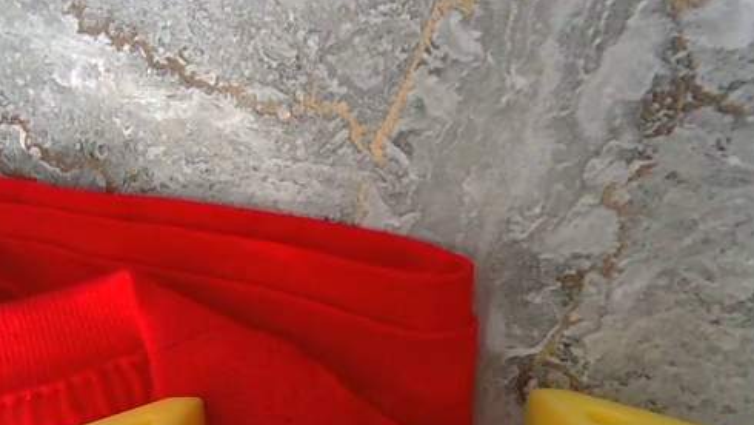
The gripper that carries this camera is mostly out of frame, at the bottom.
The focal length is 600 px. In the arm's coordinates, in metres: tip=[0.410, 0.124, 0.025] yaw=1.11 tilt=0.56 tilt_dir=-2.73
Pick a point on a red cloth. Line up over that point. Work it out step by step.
Red cloth: at (37, 311)
Going straight down, the gripper lands at: (365, 420)
Error right in the image ~ -0.054 m
Error up in the image ~ 0.016 m
Image right, in the arm's axes = (cos(yaw), sin(yaw)) = (cos(1.11), sin(1.11)) = (0.445, 0.896)
Image up, in the arm's axes = (-sin(yaw), cos(yaw)) = (-0.896, 0.445)
Move = error right * image right + error up * image up = -0.054 * (0.445, 0.896) + 0.016 * (-0.896, 0.445) = (-0.038, -0.041) m
New position = tip + move = (0.410, 0.124) + (-0.038, -0.041) = (0.372, 0.083) m
Length of the move = sqrt((-0.038)**2 + (-0.041)**2) = 0.056 m
Lined up before moving (within 0.02 m)? 0.056 >= 0.02, so no
